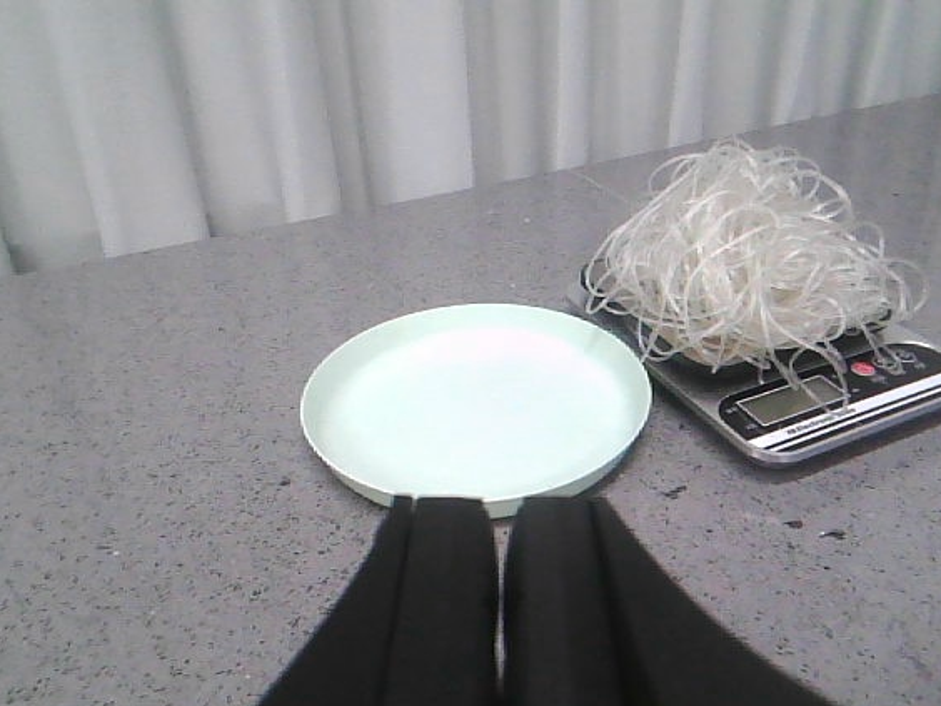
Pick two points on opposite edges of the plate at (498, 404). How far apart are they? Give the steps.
True span ≈ 18.3 cm
Edge pixels: (304, 389), (642, 425)
Span in the image = √((642 − 304)² + (425 − 389)²) = 340 px
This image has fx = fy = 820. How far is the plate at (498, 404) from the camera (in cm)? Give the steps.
Depth = focal length × true span ÷ span in the image = 820 × 18.3 ÷ 340 = 44.1 cm
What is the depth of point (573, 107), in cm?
78.8
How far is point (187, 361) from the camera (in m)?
0.518
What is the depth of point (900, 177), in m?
0.719
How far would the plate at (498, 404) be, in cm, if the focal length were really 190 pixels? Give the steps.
Depth = focal length × true span ÷ span in the image = 190 × 18.3 ÷ 340 = 10.2 cm
